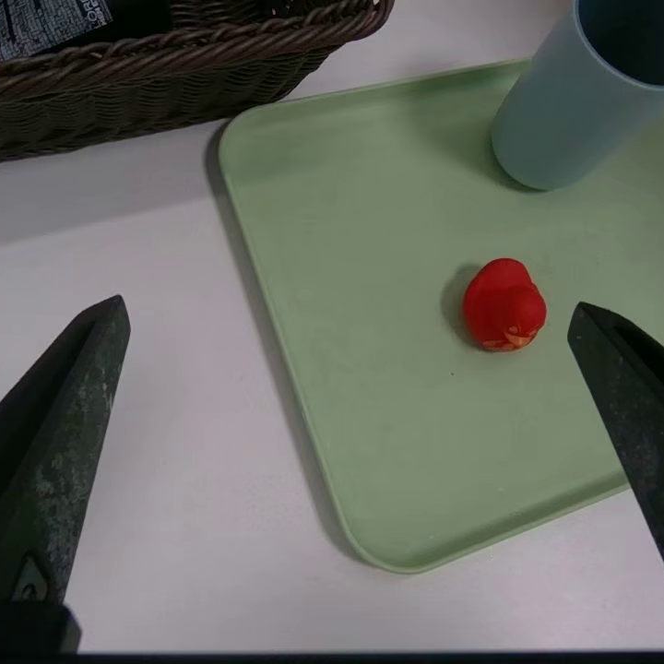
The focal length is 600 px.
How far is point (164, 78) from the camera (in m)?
0.28
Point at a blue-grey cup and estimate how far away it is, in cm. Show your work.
Location: (590, 81)
Endpoints: (550, 32), (637, 130)
Span in pixels = √((637 − 550)² + (130 − 32)²) = 131 px
Physical span ≈ 6.7 cm
Distance from the camera = focal length × physical span ÷ span in pixels = 600 × 6.7 ÷ 131 = 30.7 cm
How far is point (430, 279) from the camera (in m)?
0.34
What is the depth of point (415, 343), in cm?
32.8
